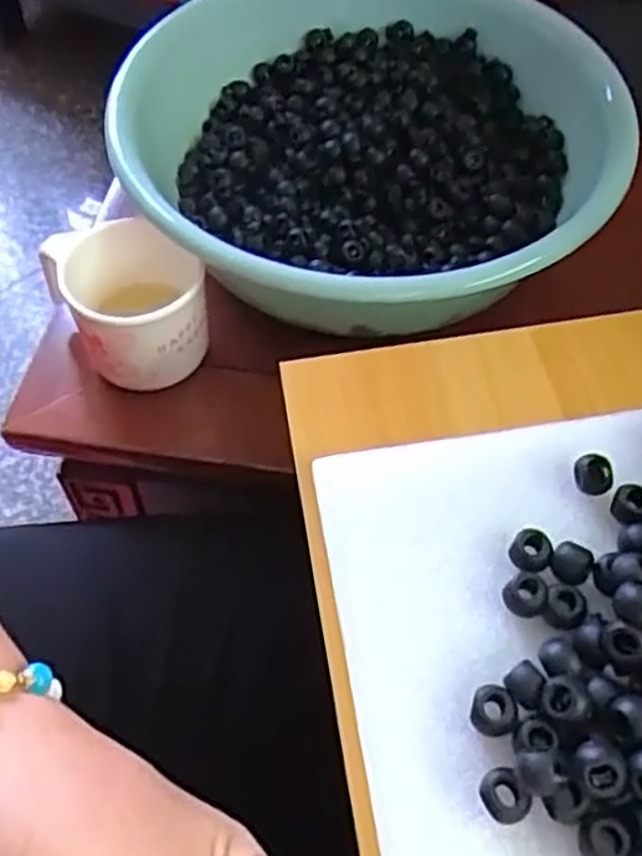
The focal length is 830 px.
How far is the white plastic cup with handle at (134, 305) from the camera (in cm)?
47.6
